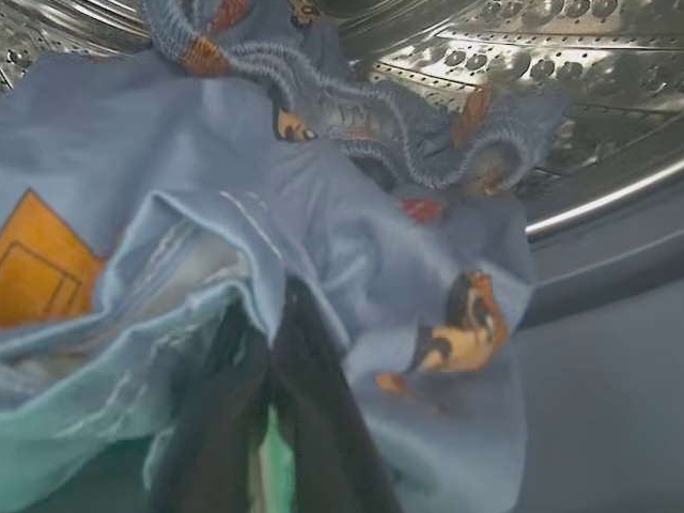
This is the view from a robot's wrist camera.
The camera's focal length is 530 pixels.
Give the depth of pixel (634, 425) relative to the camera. 12.8 centimeters
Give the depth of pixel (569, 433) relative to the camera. 13.3 centimeters
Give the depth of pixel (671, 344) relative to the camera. 13.2 centimeters
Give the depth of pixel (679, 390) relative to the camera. 12.7 centimeters
